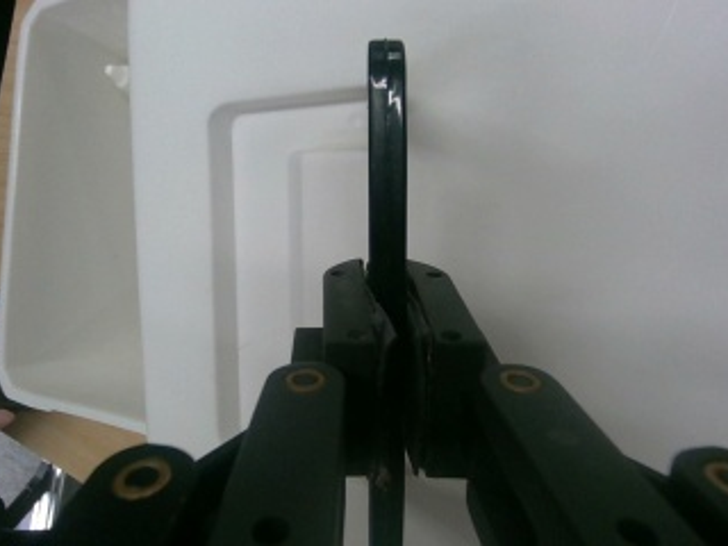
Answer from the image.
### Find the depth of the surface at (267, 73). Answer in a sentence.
Its depth is about 0.163 metres.

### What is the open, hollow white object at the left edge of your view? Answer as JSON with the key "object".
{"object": "bin"}

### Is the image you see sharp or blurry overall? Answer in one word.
Blurry

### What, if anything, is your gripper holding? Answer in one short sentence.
My gripper is holding a glossy, dark, narrow object with a rounded end.

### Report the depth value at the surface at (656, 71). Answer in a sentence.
I'd say 0.138 metres.

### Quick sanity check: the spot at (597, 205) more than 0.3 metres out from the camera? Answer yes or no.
no

